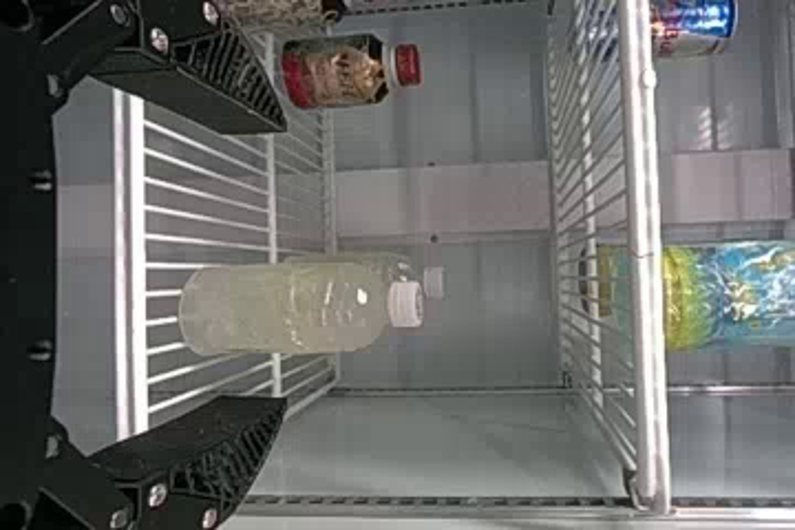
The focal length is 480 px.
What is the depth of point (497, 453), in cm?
37.1
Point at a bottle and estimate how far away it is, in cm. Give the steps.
Location: (312, 305)
Edges: (179, 309), (420, 305)
Apparent size = √((420 - 179)² + (309 - 305)²) = 241 px
Physical size ≈ 15.2 cm
Depth = focal length × physical size / apparent size = 480 × 15.2 / 241 = 30.3 cm
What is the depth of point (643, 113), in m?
0.241
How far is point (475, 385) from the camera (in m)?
0.586
